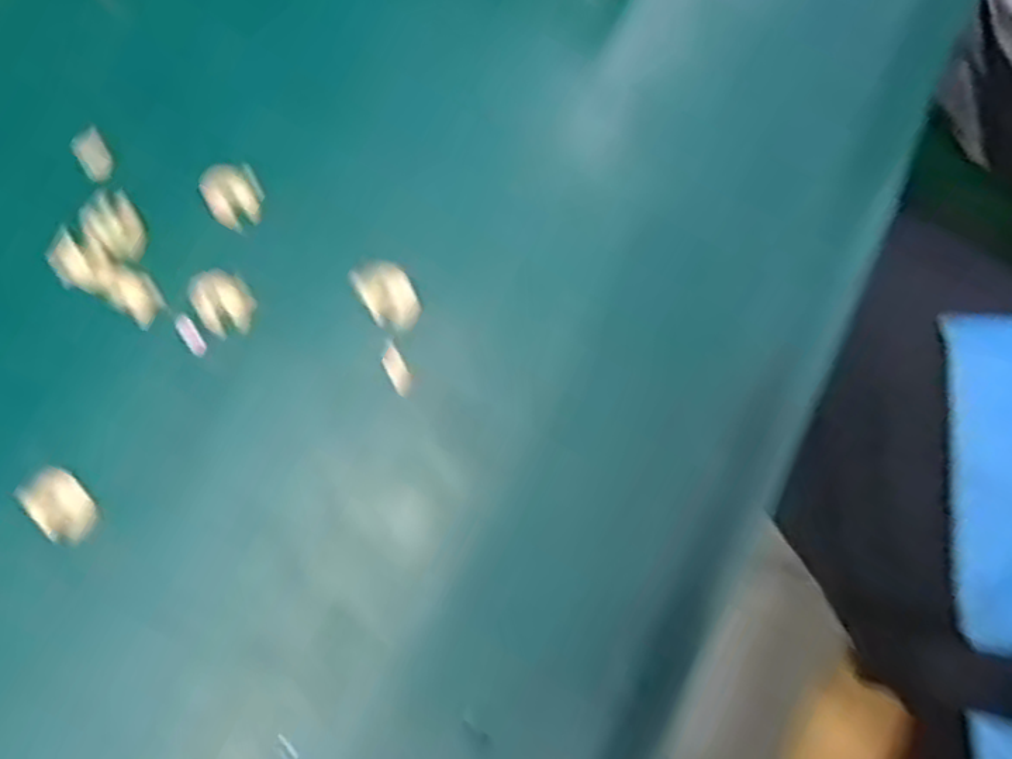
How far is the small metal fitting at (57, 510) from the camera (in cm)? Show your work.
Opposite edges: (35, 475), (86, 538)
Real size ≈ 2.7 cm
Size in the image = √((86 − 35)² + (538 − 475)²) = 81 px
Focal length ≈ 930 px
Depth = focal length × real size ÷ size in the image = 930 × 2.7 ÷ 81 = 31.0 cm
